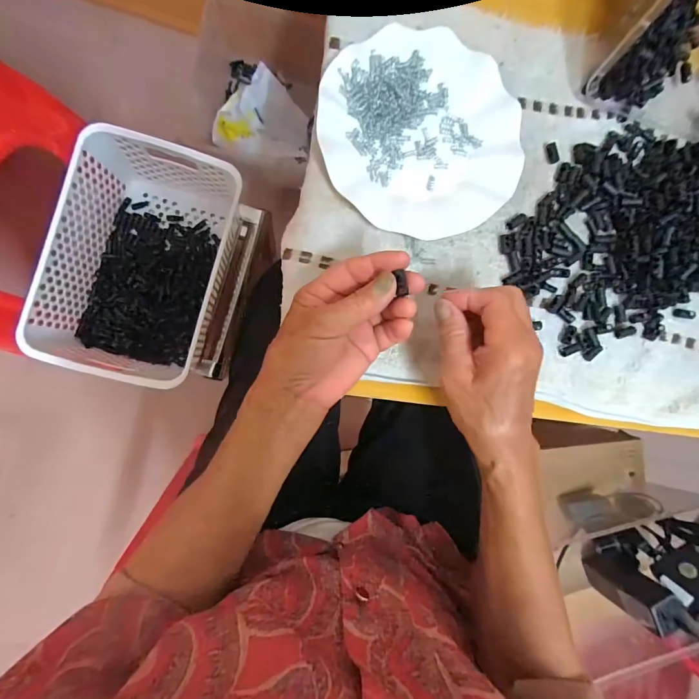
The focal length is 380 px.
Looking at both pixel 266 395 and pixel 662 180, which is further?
pixel 662 180

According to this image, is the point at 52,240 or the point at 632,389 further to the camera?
the point at 52,240

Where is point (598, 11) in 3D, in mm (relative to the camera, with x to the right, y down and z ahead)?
(254, -343, 384)

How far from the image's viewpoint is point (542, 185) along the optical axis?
1.221 feet

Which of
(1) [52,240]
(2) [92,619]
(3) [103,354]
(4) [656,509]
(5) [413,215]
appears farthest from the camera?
(4) [656,509]

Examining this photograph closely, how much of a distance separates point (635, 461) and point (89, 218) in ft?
3.189

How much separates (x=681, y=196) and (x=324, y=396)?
391 mm

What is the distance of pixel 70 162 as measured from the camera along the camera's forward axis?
47.6 centimetres

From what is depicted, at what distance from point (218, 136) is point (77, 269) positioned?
1.376 ft

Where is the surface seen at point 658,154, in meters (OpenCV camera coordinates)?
(0.313, -0.198, 0.383)

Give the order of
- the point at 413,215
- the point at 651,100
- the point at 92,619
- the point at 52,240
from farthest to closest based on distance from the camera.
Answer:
the point at 52,240 > the point at 651,100 > the point at 413,215 > the point at 92,619

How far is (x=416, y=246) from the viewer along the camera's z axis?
354mm

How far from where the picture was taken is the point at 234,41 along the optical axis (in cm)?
78.1

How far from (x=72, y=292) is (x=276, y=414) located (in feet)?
1.430

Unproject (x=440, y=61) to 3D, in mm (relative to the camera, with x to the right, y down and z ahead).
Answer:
(83, -263, 345)

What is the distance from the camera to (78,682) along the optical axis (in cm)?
19.6

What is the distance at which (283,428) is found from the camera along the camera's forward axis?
0.280 metres

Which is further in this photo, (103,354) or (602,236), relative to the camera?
(103,354)

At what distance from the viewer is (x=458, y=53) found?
34.3cm

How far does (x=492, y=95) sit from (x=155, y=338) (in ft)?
1.706

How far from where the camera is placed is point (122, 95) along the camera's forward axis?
81.6cm

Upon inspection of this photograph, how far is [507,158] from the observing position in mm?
350

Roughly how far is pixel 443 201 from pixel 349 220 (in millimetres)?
89
